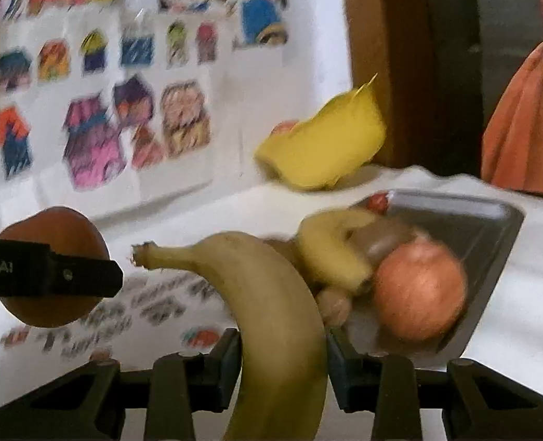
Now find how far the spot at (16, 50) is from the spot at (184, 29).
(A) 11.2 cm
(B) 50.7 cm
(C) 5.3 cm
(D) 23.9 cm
(D)

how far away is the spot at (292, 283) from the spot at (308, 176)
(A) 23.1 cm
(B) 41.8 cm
(B)

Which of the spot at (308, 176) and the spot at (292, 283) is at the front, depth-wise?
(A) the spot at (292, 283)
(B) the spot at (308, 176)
(A)

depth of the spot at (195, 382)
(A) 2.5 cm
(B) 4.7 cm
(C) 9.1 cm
(C)

